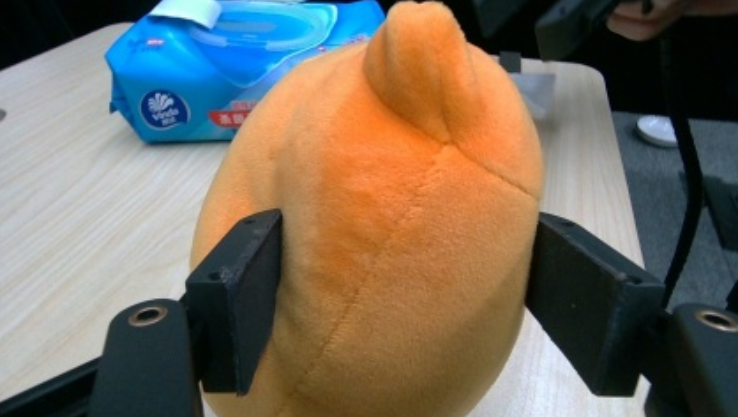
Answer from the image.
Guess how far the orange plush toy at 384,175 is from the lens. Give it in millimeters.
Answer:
75 mm
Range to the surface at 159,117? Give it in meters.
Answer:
0.271 m
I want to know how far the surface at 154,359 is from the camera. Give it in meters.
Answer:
0.053 m
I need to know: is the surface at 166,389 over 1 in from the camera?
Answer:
yes
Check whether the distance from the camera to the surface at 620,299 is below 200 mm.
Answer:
yes
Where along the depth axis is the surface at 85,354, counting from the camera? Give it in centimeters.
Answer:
17.3 cm
